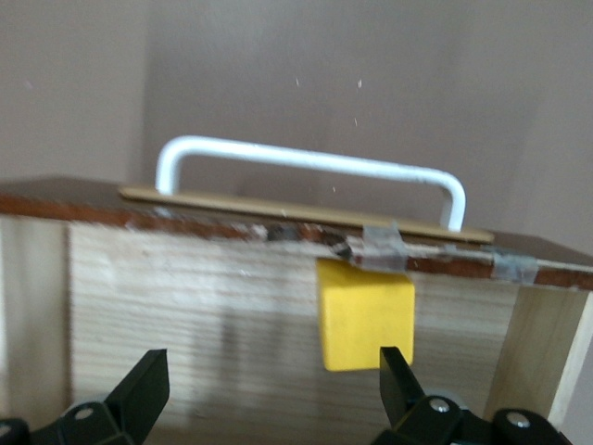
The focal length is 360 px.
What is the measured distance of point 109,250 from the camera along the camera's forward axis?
0.742 feet

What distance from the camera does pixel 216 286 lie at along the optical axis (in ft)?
0.76

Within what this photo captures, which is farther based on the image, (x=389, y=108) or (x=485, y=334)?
(x=389, y=108)

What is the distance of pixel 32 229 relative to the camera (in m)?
0.20

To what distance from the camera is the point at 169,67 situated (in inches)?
12.21

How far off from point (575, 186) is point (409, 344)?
0.28m

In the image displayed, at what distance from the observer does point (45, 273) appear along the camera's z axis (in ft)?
0.69

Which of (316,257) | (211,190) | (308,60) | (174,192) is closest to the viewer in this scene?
(174,192)

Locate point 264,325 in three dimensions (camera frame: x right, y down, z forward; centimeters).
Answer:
(-2.3, 6.8, 23.8)

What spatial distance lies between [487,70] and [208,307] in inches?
12.10

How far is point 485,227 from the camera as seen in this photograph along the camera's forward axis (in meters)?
0.35

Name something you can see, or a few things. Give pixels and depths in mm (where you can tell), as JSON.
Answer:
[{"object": "yellow block", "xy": [363, 314], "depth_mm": 182}, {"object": "drawer", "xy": [271, 384], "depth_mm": 248}, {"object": "handle", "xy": [315, 167]}]

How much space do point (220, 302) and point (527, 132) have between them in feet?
1.02

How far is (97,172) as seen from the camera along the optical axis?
1.086ft

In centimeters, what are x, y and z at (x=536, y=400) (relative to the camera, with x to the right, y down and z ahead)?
(14.1, 10.5, 21.2)

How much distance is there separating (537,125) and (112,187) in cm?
35.7

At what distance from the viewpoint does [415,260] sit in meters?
0.16

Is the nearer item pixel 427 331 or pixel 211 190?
pixel 427 331
